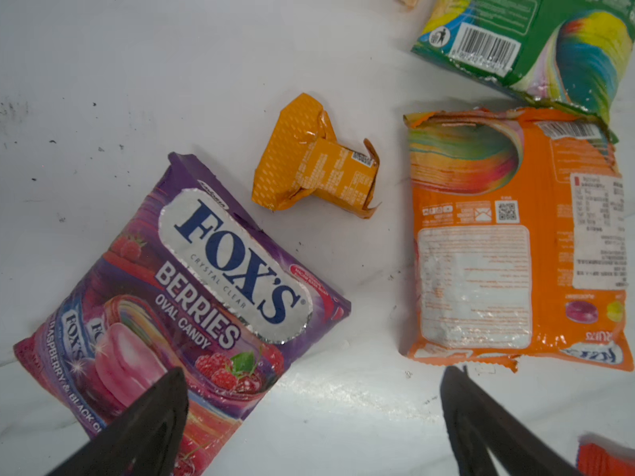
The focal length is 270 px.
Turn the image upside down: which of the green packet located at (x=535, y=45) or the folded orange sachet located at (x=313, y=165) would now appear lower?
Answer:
the green packet
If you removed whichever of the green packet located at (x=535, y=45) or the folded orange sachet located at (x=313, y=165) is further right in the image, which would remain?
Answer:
the folded orange sachet
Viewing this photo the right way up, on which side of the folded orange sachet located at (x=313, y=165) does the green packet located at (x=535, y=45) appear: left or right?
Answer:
right
